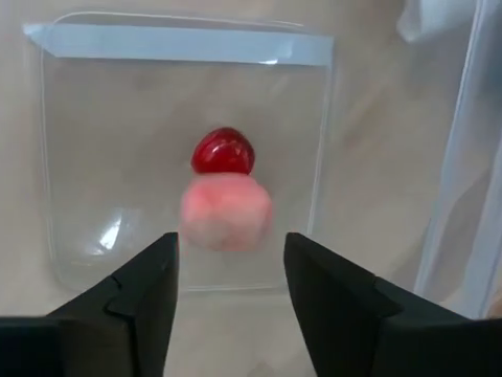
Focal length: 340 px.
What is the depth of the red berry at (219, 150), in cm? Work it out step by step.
Real span ≈ 2.5 cm
Edge pixels: (194, 150), (253, 150)
Apparent span = 253 − 194 = 59 px
Depth = focal length × real span / apparent span = 340 × 2.5 / 59 = 14.4 cm
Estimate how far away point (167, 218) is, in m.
0.158
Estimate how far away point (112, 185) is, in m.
0.151
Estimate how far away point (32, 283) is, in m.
0.159
